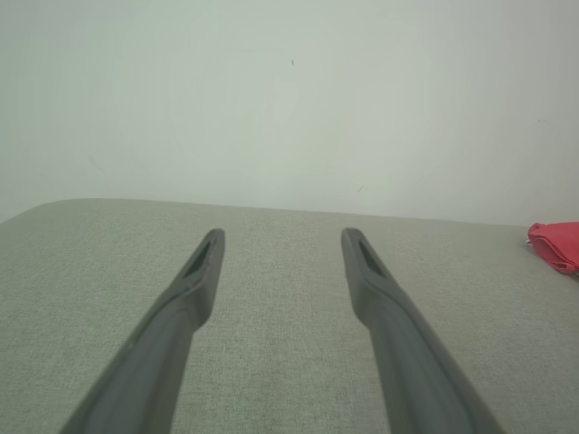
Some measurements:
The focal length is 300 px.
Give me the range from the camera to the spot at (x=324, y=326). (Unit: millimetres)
263mm.
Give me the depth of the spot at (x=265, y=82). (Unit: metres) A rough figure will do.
0.57m.
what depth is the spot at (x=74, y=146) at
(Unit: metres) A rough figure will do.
0.59m.
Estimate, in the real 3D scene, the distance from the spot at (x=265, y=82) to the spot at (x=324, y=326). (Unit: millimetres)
482mm.
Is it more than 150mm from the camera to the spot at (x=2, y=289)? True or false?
True.
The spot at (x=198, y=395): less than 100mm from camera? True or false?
False.
